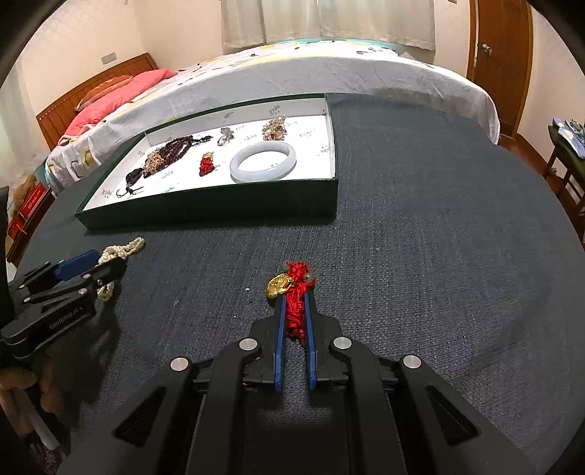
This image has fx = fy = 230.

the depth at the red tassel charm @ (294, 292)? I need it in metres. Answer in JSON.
{"value_m": 0.126}
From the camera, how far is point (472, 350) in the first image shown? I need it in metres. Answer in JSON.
{"value_m": 0.092}
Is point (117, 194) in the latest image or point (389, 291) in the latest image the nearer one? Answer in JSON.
{"value": "point (389, 291) in the latest image"}
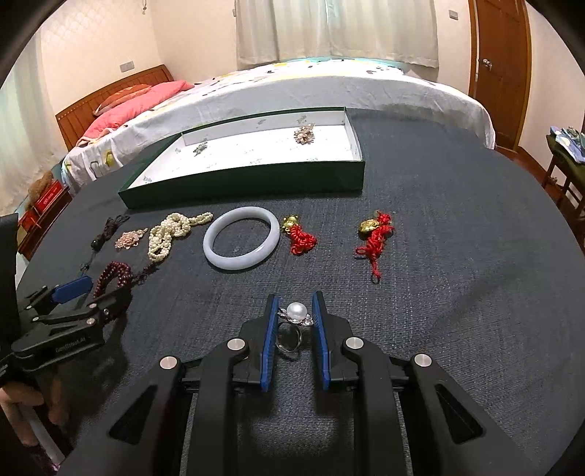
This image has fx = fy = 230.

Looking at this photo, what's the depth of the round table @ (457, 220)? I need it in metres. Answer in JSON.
{"value_m": 0.177}
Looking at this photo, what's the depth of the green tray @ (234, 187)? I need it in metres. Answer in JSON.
{"value_m": 0.225}
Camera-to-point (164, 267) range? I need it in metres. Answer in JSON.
{"value_m": 0.183}
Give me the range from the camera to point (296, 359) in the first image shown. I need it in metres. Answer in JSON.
{"value_m": 0.110}
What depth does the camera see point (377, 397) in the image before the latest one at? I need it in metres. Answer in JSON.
{"value_m": 0.050}
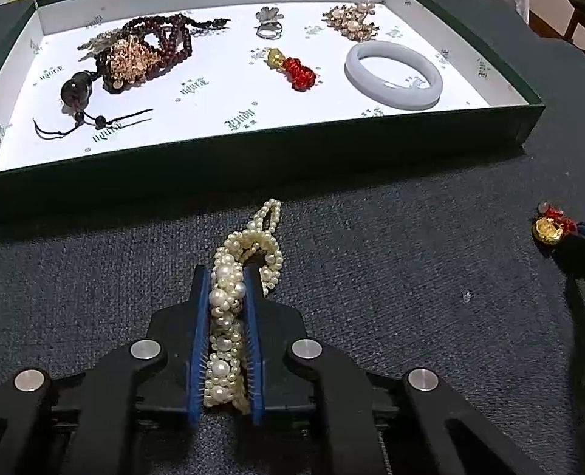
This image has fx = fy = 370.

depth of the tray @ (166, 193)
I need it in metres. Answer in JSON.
{"value_m": 0.150}
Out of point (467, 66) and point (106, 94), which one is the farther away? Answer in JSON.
{"value": "point (467, 66)"}
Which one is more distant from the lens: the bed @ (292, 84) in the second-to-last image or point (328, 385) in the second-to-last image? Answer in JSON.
{"value": "bed @ (292, 84) in the second-to-last image"}
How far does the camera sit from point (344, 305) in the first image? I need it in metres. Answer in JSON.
{"value_m": 0.126}
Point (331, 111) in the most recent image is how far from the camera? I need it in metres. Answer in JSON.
{"value_m": 0.203}
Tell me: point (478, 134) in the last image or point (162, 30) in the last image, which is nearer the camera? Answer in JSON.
{"value": "point (478, 134) in the last image"}
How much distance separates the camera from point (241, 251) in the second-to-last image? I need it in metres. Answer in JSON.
{"value_m": 0.184}
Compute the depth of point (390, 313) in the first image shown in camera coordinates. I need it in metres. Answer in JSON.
{"value_m": 0.119}
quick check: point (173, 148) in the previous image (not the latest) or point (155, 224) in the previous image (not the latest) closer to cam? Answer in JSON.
{"value": "point (155, 224) in the previous image (not the latest)"}
